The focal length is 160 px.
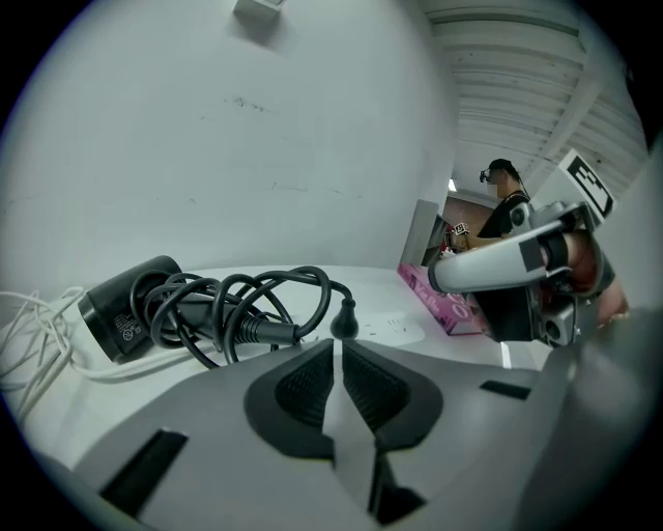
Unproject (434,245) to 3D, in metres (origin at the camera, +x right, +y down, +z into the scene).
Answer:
(0.753, -0.145, 1.039)

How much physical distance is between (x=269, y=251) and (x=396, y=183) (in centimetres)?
59.0

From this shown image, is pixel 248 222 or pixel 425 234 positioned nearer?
pixel 248 222

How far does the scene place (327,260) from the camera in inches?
19.59

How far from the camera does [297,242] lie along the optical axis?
0.392 meters

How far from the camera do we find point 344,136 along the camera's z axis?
0.349m

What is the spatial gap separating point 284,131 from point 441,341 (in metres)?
0.467

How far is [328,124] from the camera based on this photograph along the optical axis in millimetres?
307

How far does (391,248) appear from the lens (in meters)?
0.804

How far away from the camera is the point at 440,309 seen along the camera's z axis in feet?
0.773

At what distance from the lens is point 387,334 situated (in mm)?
195

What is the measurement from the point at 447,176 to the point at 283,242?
5.374 ft

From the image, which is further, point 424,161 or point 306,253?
point 424,161

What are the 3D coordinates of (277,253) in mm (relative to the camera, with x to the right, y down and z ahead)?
(-133, -27, 362)

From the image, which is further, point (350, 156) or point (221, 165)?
point (350, 156)

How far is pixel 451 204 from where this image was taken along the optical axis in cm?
412.0

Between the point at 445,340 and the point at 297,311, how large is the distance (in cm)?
22.3

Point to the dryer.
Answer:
[125,312]

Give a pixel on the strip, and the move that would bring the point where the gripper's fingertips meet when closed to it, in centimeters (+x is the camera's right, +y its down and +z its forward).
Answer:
(399,331), offset (8.6, 4.1, 9.3)
